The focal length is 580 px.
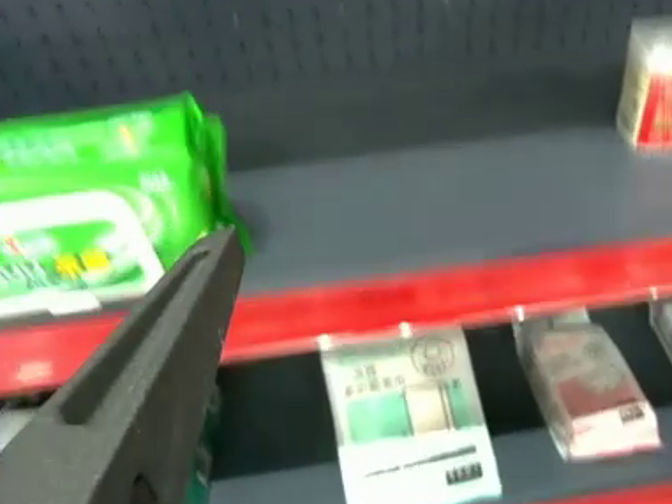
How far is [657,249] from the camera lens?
35.0 centimetres

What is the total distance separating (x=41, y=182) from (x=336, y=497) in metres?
0.523

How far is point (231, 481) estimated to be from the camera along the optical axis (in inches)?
29.76

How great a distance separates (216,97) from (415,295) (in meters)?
0.356

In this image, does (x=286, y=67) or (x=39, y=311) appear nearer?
(x=39, y=311)

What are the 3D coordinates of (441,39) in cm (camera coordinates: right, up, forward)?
(10.9, 21.7, 59.4)

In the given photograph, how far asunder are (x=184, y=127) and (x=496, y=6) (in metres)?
0.385

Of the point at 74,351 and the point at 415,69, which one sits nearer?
the point at 74,351

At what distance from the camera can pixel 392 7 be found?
0.578 metres

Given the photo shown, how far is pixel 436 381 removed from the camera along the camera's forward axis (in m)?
0.695

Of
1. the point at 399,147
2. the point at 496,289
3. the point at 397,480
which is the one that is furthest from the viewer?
the point at 397,480

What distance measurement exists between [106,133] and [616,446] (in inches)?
24.82

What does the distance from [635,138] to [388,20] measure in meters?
0.276

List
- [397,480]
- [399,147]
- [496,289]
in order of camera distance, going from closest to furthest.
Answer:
[496,289]
[399,147]
[397,480]

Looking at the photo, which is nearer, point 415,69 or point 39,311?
point 39,311

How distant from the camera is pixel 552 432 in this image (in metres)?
0.699

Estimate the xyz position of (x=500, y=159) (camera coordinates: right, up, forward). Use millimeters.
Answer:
(132, 75, 458)

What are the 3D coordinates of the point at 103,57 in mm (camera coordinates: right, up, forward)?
(-225, 191, 621)

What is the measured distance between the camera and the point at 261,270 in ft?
1.318

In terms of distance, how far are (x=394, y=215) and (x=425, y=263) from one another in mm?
61

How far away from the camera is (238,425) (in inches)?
31.87

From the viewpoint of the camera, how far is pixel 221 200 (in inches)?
14.72

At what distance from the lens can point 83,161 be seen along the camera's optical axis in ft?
1.113
